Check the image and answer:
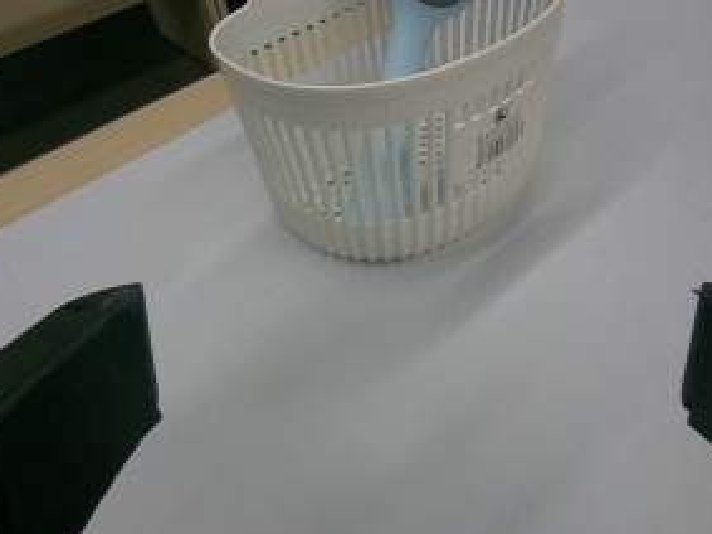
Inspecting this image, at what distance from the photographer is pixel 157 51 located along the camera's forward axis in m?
2.03

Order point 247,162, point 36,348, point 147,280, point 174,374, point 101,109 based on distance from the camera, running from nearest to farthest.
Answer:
point 36,348 < point 174,374 < point 147,280 < point 247,162 < point 101,109

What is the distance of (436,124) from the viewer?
8.05 inches

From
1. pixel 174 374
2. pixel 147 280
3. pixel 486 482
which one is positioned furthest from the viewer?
pixel 147 280

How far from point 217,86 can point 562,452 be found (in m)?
0.39

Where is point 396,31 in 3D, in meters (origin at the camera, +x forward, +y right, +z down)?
(0.255, 0.019, -0.111)

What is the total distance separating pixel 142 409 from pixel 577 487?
6.28 inches

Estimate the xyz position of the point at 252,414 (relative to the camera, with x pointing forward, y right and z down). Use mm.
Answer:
(224, -42, 60)

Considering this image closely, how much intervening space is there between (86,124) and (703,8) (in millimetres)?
1744

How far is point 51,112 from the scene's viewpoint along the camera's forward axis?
1814 mm

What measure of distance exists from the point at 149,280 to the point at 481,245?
0.17 meters

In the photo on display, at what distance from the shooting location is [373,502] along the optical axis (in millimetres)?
194

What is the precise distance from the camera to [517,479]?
0.630 feet

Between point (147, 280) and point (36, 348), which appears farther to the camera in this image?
point (147, 280)

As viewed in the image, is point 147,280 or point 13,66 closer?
point 147,280

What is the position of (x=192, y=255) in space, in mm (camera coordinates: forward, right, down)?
(292, -86, -6)

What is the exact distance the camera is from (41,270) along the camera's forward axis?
0.981 ft

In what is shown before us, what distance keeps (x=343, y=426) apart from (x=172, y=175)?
0.21 metres

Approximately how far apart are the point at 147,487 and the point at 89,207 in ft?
0.62

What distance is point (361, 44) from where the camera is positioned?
29.5 cm

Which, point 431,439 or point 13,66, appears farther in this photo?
point 13,66

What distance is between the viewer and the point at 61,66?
2.02m

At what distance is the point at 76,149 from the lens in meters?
0.42
